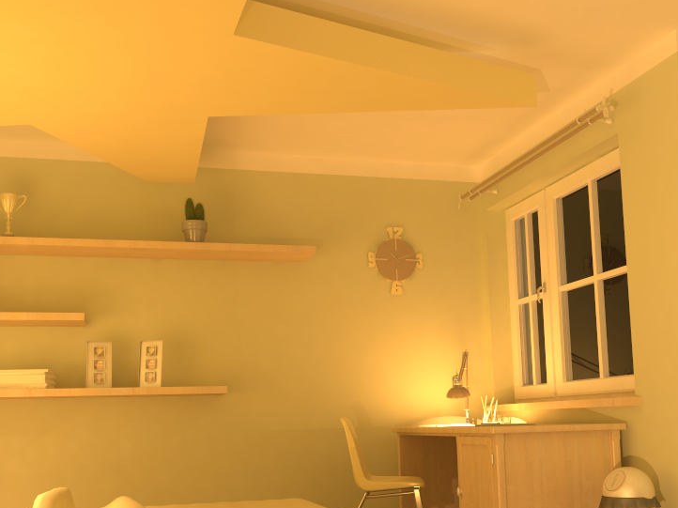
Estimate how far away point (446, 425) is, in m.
4.90
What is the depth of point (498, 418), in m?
4.91
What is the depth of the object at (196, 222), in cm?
476.3
